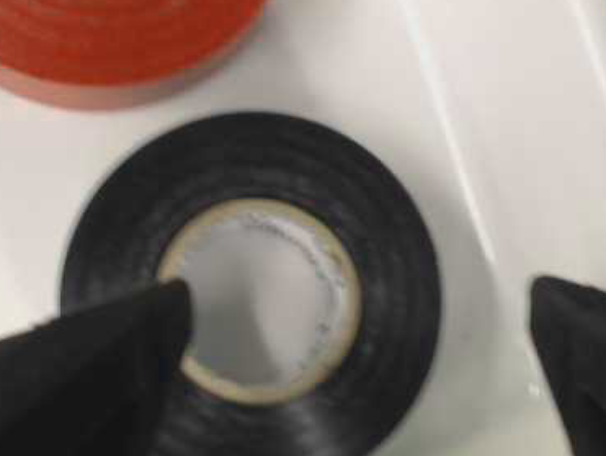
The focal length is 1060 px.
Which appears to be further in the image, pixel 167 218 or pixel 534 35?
pixel 534 35

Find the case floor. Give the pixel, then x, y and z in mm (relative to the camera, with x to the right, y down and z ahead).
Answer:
(474,326), at (35, 20, 215)

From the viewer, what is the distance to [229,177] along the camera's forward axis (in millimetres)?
196

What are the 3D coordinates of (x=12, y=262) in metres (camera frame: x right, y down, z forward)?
(-0.054, 0.006, 0.202)

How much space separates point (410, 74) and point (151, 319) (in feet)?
0.34

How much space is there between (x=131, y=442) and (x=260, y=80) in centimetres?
10.0

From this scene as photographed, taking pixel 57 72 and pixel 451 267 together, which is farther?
pixel 451 267

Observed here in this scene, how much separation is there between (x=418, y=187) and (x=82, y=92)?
6.9 centimetres

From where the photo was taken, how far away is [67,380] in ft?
0.36

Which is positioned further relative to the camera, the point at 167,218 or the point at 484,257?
the point at 484,257

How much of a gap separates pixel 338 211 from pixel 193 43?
41 millimetres

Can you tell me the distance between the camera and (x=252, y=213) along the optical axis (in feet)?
0.65

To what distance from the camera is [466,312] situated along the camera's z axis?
0.706 feet

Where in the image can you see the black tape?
(252, 301)

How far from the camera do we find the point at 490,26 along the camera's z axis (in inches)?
8.74

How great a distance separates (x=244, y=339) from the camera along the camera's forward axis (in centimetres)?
20.7

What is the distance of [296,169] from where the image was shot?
19.8 cm

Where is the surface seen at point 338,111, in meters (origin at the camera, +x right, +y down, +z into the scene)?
(0.007, -0.024, 0.217)

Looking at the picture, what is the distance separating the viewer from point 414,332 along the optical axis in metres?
0.20
